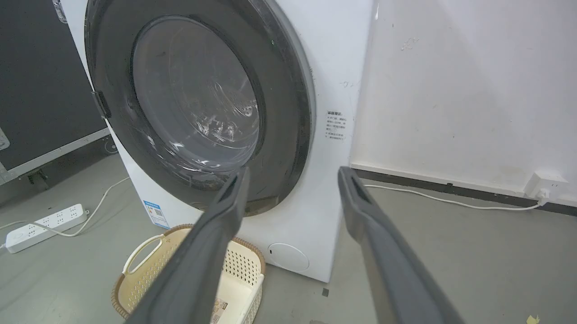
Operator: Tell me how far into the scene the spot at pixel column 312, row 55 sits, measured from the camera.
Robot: roughly 30.4 centimetres
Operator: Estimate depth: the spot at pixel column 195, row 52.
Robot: roughly 40.9 centimetres
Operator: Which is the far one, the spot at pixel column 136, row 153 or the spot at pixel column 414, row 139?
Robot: the spot at pixel column 414, row 139
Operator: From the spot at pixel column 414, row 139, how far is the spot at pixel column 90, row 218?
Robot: roughly 126.9 centimetres
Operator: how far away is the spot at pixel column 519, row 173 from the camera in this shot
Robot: roughly 76.0 centimetres
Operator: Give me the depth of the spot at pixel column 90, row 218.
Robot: roughly 82.7 centimetres
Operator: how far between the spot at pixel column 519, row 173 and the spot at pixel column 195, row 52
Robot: roughly 109.2 centimetres
